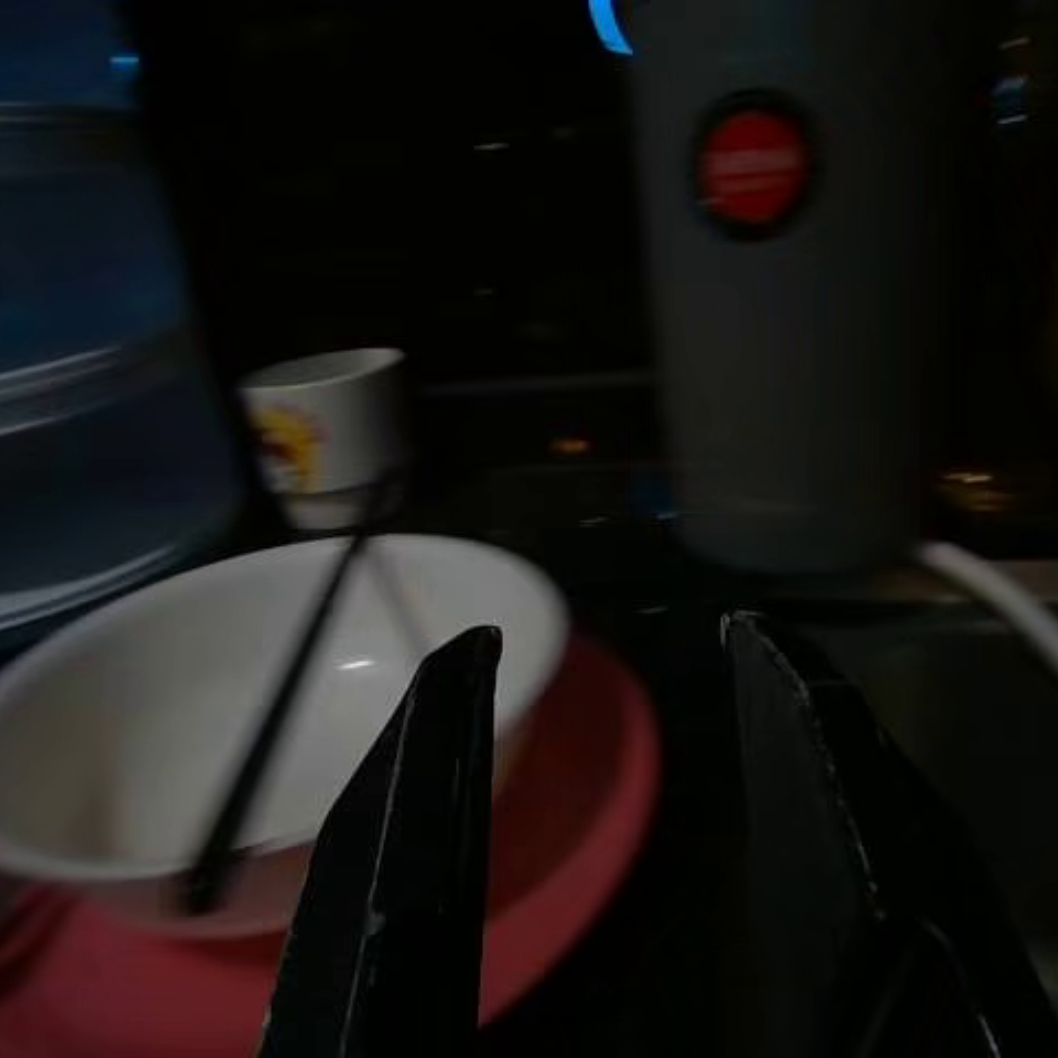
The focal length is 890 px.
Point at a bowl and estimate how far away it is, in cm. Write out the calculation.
Position in the image: (82, 772)
Edge pixels: (28, 877), (498, 549)
Size in pixels = sqrt((498 - 28)^2 + (877 - 549)^2) = 573 px
Actual size ≈ 14.3 cm
Depth = focal length * actual size / size in pixels = 890 * 14.3 / 573 = 22.2 cm
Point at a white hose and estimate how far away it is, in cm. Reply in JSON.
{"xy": [968, 571], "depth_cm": 36.7}
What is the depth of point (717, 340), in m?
0.340
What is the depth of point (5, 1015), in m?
0.192
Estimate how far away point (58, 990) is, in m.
0.198
